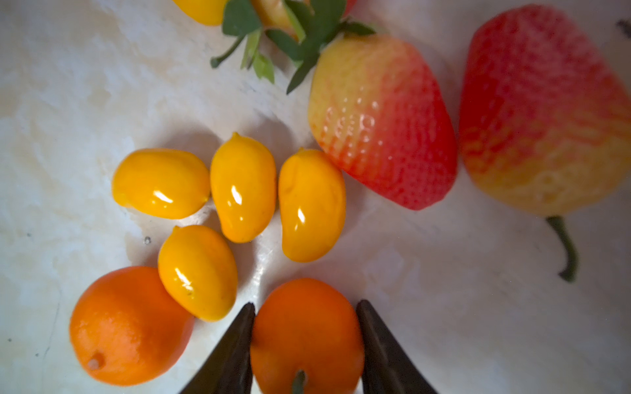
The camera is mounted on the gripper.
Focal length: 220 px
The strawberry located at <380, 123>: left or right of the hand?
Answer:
right
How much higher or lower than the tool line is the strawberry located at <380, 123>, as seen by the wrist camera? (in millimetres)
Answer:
up by 76
